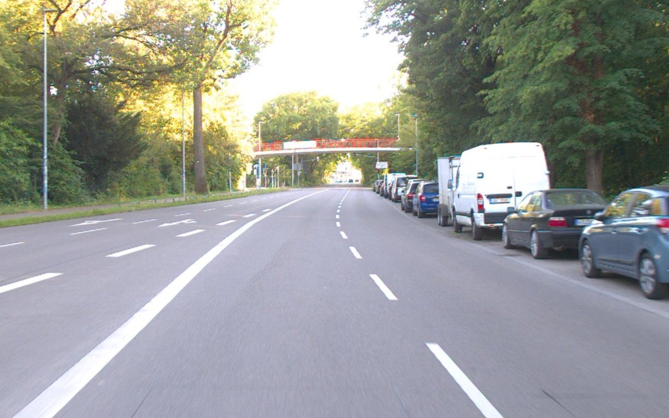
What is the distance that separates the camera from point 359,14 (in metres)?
43.7

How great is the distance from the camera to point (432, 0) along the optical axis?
3972cm

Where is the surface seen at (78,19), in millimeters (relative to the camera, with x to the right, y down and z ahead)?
(-13413, -9454, 43456)

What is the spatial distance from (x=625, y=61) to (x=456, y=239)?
10.6 metres

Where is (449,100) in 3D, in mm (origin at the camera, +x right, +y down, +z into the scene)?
(5504, -4947, 40586)

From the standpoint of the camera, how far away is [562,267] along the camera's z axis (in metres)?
15.9

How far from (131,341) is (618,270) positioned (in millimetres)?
8203

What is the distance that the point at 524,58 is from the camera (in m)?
28.7

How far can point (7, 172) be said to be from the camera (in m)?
36.2

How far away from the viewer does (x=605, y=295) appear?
39.6ft

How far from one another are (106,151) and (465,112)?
21.2 metres

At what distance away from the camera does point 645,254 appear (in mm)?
12020

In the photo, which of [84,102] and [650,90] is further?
[84,102]

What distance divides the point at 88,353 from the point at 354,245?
44.0 feet

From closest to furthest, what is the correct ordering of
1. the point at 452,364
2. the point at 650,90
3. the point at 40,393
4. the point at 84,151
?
1. the point at 40,393
2. the point at 452,364
3. the point at 650,90
4. the point at 84,151

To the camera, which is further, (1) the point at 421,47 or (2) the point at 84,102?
(2) the point at 84,102

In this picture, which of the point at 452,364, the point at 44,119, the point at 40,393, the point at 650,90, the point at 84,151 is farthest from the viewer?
the point at 84,151

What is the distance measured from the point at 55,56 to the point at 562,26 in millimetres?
25094

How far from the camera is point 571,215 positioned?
16.7 metres

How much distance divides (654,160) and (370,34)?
15.4m

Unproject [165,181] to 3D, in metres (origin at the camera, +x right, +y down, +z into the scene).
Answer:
(-13.94, -2.14, 69.27)

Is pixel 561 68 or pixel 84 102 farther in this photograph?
pixel 84 102

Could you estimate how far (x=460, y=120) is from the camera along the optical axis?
131ft
